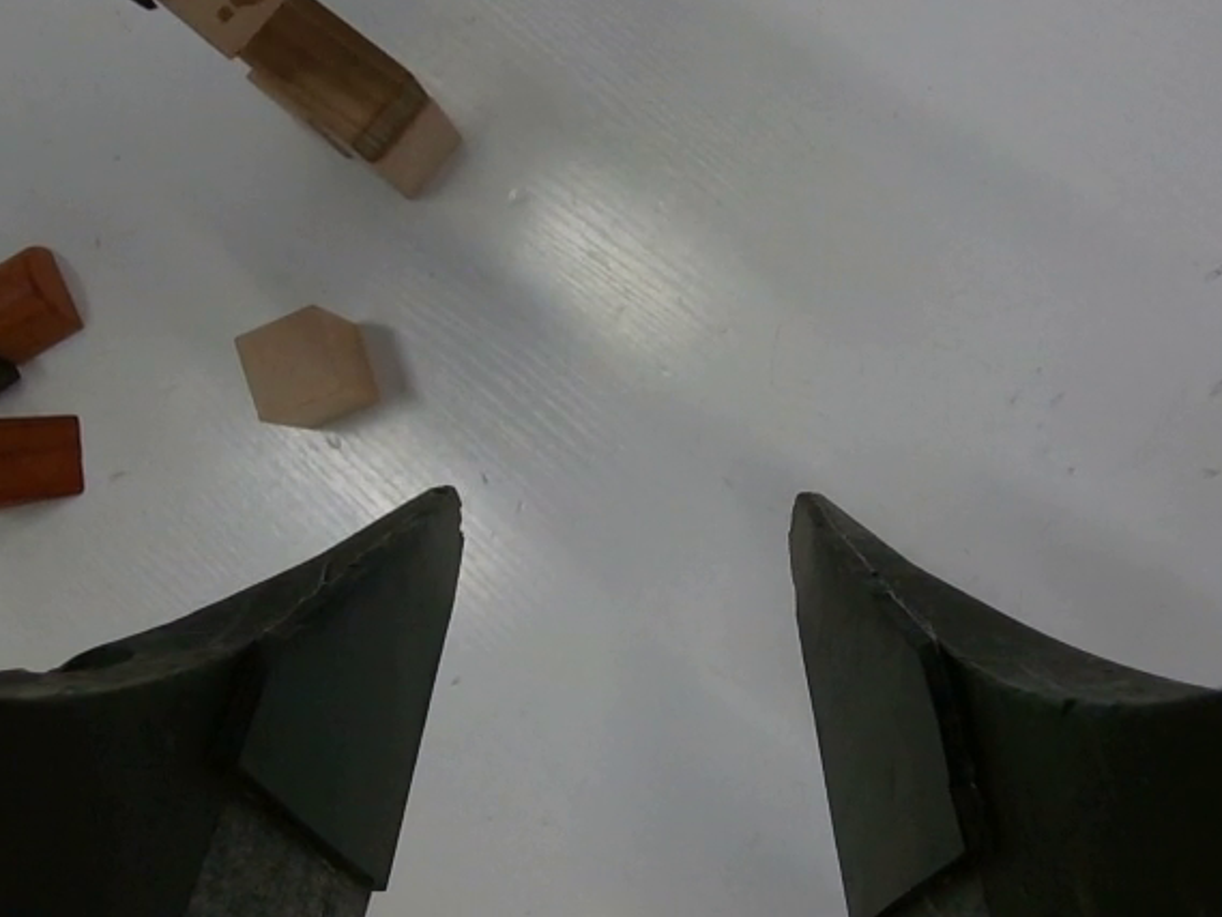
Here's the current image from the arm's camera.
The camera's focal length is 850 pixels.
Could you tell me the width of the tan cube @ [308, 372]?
Close to 3.7 centimeters.
